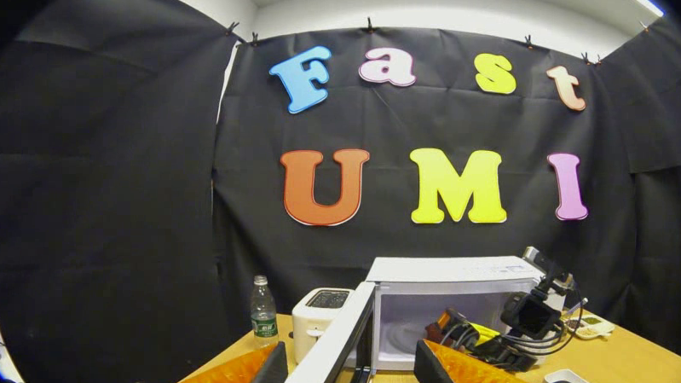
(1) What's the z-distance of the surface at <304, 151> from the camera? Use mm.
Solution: Roughly 941 millimeters from the viewpoint.
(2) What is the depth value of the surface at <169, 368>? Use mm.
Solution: Maybe 571 millimeters.
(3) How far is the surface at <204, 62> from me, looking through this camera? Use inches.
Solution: Looks like 33.4 inches.
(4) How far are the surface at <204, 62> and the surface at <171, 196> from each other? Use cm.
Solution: Roughly 59.0 centimeters.
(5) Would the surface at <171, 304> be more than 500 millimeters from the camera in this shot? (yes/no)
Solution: Yes
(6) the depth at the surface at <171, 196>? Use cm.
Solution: About 73.9 centimeters from the camera.
